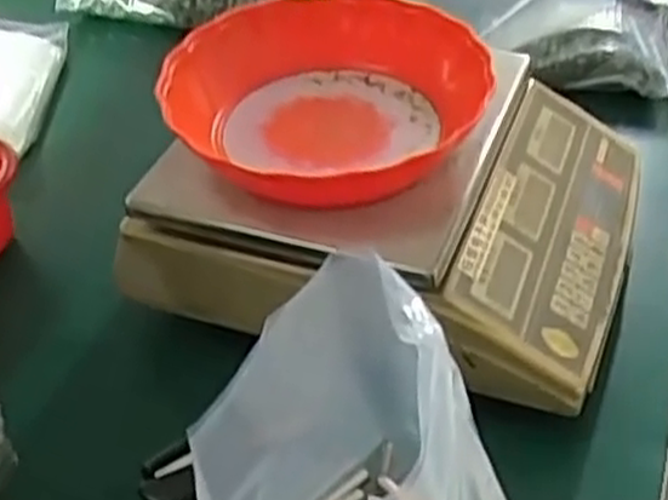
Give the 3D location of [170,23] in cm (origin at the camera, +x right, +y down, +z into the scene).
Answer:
(-17.6, -24.3, 98.6)

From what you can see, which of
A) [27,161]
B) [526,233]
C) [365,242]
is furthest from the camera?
[27,161]

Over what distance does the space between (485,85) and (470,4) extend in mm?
468

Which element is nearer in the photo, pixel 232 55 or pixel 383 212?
pixel 383 212

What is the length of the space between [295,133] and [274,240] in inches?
3.60

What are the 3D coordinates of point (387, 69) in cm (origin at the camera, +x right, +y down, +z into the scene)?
(3.8, -13.0, 65.5)

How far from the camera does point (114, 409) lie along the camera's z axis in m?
0.648

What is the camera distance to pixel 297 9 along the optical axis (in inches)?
25.86

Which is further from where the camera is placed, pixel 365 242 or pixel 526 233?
pixel 526 233

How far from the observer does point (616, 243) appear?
2.029 feet

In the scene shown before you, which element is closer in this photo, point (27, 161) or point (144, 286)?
point (144, 286)

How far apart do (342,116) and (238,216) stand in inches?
4.53

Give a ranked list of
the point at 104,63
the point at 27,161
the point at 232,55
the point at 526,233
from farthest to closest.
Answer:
the point at 104,63 → the point at 27,161 → the point at 232,55 → the point at 526,233

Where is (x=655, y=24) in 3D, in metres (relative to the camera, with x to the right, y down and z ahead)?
(0.317, -0.222, 0.888)

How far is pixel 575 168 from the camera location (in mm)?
655

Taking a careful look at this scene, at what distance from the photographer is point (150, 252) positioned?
0.597 m

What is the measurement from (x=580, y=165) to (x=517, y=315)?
16.5cm

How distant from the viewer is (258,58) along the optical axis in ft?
2.222

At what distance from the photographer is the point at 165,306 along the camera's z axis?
621mm

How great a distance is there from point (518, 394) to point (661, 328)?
14.5 cm

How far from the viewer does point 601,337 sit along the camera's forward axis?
1.854 feet

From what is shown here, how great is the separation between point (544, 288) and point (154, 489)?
0.268 meters

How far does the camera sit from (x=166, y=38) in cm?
100.6
